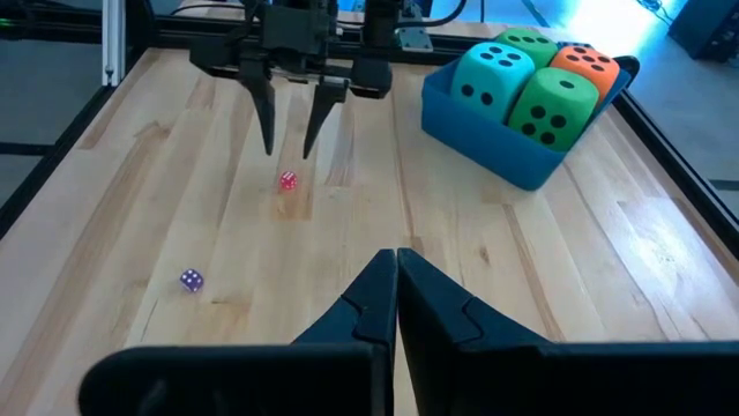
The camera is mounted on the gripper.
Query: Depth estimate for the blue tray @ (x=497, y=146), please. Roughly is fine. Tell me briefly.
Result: Around 426 mm.
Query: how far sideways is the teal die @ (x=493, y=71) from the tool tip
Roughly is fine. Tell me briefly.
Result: It's 139 mm right.
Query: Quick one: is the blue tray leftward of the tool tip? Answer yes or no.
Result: no
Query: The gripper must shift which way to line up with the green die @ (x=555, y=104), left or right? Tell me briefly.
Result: Going by the photo, right.
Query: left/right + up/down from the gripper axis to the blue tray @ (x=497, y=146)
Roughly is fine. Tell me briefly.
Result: Shift 135 mm right and 30 mm down.
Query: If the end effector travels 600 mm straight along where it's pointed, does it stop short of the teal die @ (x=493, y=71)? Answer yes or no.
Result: no
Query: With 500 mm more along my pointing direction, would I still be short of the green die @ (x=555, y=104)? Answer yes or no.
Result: no
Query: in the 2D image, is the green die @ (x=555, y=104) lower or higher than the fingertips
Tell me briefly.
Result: The green die @ (x=555, y=104) is higher in the 2D image.
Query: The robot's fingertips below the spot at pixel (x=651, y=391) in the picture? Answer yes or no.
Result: No.
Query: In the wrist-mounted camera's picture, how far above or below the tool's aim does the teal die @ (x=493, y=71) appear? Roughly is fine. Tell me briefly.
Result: Looks like 49 mm up.
